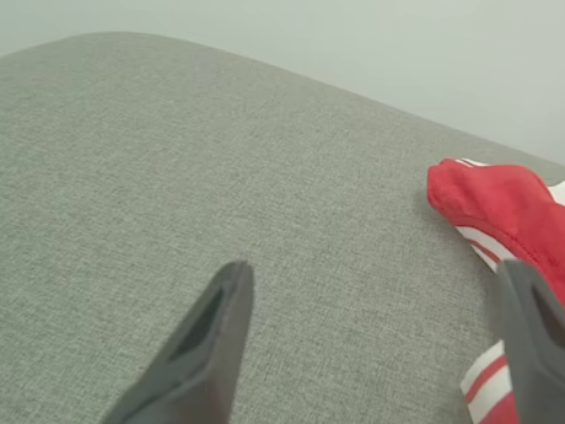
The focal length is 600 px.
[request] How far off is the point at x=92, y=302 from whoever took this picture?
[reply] Looks like 9.5 in.
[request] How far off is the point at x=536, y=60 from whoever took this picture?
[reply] Looks like 23.1 in.
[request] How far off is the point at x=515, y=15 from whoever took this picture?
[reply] Looks like 22.7 in.
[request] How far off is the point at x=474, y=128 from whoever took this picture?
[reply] Looks like 25.0 in.
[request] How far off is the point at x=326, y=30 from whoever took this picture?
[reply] Looks like 25.3 in.
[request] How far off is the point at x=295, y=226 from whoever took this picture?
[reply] Looks like 11.7 in.
